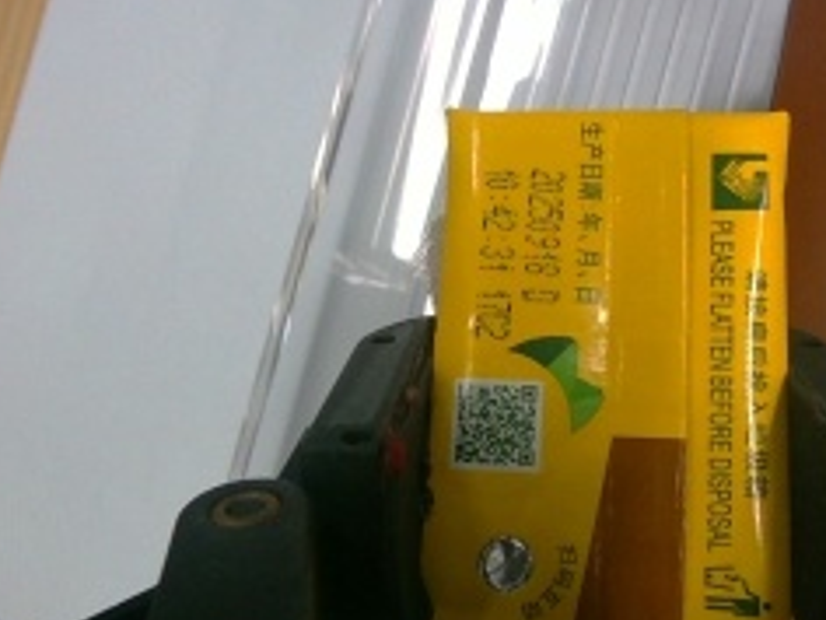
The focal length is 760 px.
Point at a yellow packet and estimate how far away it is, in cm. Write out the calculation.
Pixel: (607, 558)
Endpoints: (435, 394), (778, 394)
Apparent span = 778 - 435 = 343 px
True span ≈ 4.1 cm
Depth = focal length * true span / apparent span = 760 * 4.1 / 343 = 9.1 cm
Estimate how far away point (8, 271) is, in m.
0.293
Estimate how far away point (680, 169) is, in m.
0.093
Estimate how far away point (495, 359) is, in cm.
9.2
